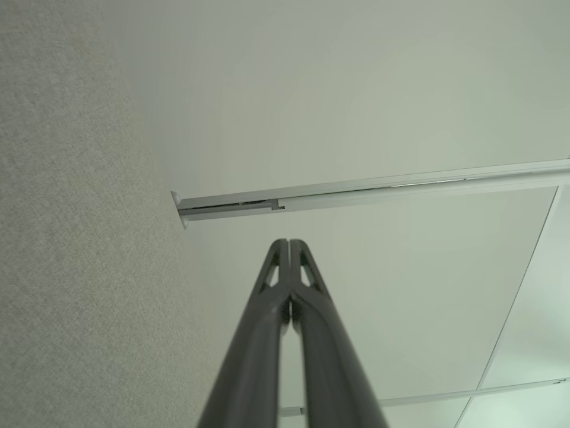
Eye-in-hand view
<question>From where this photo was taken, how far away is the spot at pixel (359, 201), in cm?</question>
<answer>76 cm</answer>
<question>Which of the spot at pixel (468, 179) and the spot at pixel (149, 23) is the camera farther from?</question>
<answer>the spot at pixel (468, 179)</answer>
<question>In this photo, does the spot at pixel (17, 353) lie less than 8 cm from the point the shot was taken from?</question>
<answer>no</answer>
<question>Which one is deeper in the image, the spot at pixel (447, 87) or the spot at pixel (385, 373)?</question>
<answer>the spot at pixel (385, 373)</answer>
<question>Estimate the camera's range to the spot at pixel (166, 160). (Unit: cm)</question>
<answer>66 cm</answer>
